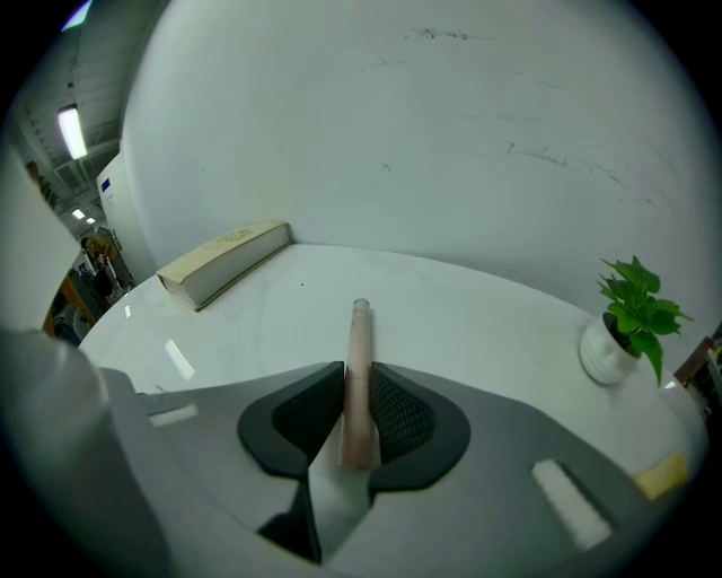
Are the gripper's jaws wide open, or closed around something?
Closed around something
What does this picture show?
A fisheye view of a gripper at a glossy white table against a pale wall, with a slim pinkish stick between its jaws, a thick cream book-like object on the left and a potted green plant on the right.
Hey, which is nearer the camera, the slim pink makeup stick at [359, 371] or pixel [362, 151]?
the slim pink makeup stick at [359, 371]
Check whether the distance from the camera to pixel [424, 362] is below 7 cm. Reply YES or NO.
NO
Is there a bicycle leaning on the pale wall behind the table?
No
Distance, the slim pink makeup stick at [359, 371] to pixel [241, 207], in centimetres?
about 43.6 cm
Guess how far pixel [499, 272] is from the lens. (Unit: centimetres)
about 22.2 cm
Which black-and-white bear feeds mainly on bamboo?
The giant panda
